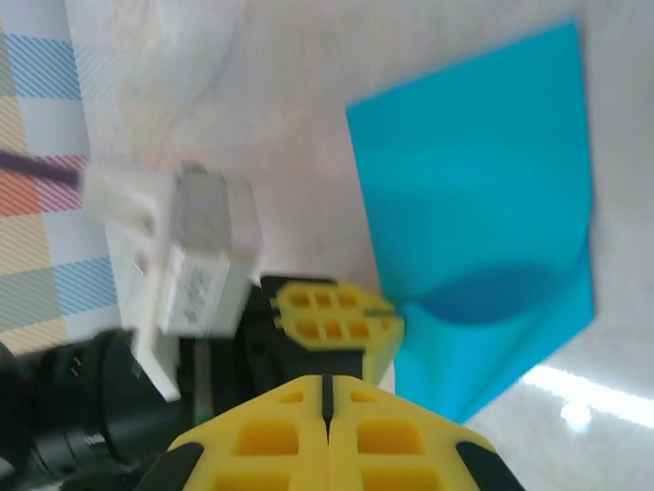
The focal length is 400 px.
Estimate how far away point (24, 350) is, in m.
0.633
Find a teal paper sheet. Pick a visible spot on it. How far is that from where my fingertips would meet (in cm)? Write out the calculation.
Where the fingertips would meet: pixel (328, 398), depth ≈ 9.3 cm
Teal paper sheet: pixel (473, 153), depth ≈ 15.5 cm
Forward = object depth - fingertip depth = 15.5 - 9.3 = 6.2 cm
Right of the fingertips ≈ 5.7 cm
Down from the fingertips ≈ -7.1 cm
Total distance = √(forward² + right² + down²) = √(6.2² + 5.7² + (-7.1)²) = 11.0 cm
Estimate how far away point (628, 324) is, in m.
0.127
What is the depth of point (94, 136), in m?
0.591
